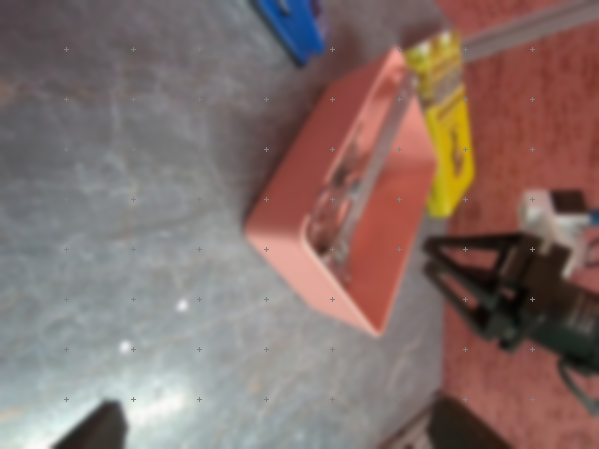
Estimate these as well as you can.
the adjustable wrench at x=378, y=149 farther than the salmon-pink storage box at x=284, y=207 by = 0.044 meters
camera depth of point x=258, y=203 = 0.302 meters
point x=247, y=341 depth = 0.299 meters
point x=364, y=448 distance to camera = 0.463 meters
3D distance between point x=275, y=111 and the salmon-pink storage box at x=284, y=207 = 0.112 meters
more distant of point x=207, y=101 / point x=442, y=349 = point x=442, y=349
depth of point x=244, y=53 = 0.297 meters
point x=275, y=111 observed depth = 0.327 meters
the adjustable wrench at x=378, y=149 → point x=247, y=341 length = 0.212 meters
